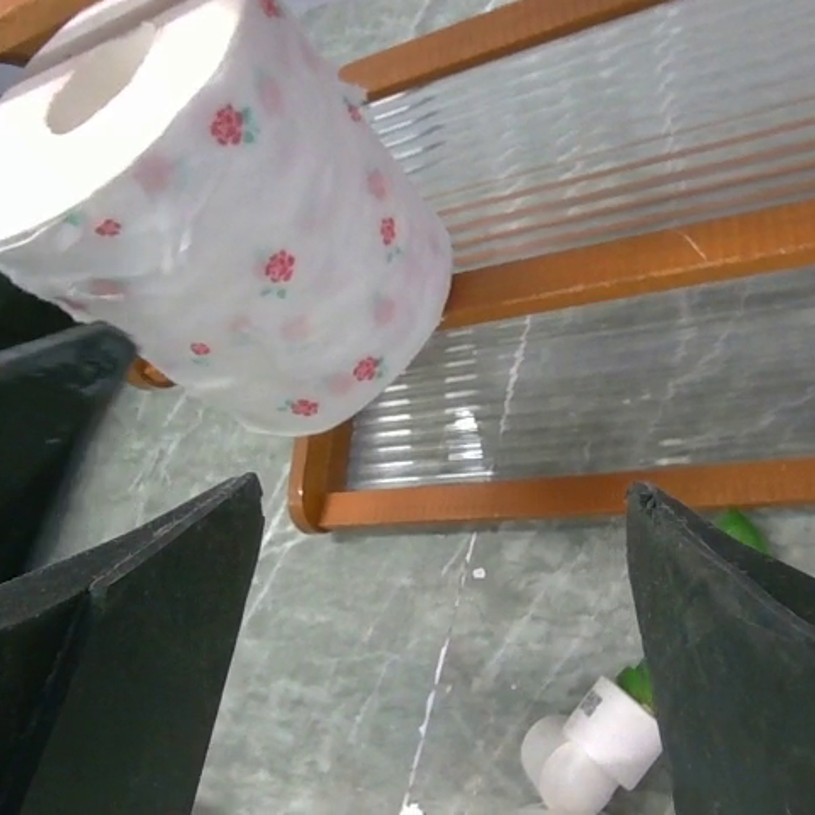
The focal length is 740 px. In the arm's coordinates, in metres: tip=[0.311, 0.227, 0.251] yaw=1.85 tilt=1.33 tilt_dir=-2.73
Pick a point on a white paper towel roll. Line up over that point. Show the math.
White paper towel roll: at (185, 196)
Spot straight below the gripper: (693, 636)
Gap right in the picture ≈ -0.056 m
Gap up in the picture ≈ 0.076 m
Picture right, in the arm's axes = (cos(yaw), sin(yaw)) = (cos(1.85), sin(1.85)) = (-0.276, 0.961)
Picture up, in the arm's axes = (-sin(yaw), cos(yaw)) = (-0.961, -0.276)
Move = gap right × picture right + gap up × picture up = -0.056 × (-0.276, 0.961) + 0.076 × (-0.961, -0.276) = (-0.058, -0.075) m
Goal = tip + move = (0.311, 0.227) + (-0.058, -0.075) = (0.253, 0.152) m
Length of the move = √((-0.058)² + (-0.075)²) = 0.095 m
Lined up before the move (within 0.02 m)? 0.095 ≥ 0.02, so no
